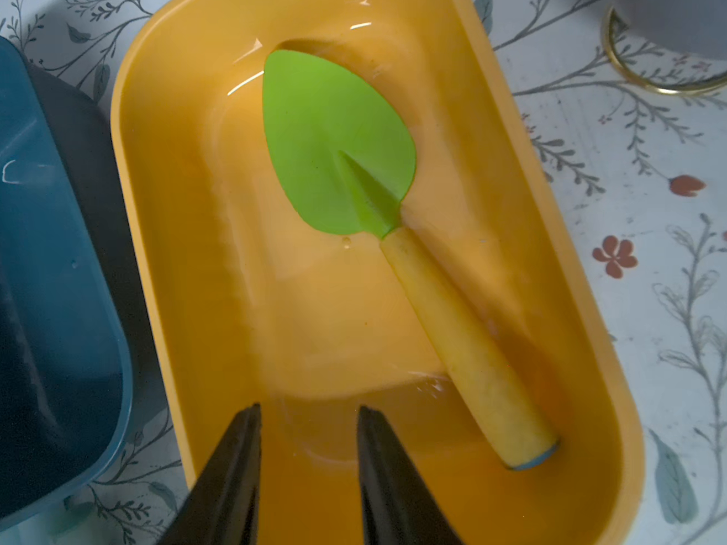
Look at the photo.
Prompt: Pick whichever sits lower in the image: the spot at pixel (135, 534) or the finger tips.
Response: The spot at pixel (135, 534)

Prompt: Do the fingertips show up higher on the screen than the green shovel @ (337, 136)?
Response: No

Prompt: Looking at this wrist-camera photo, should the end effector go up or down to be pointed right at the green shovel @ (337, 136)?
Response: Up

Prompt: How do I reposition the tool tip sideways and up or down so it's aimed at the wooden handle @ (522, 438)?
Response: Right 3.1 in, then down 1.7 in

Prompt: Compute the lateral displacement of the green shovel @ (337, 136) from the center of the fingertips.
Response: Right 0.5 in

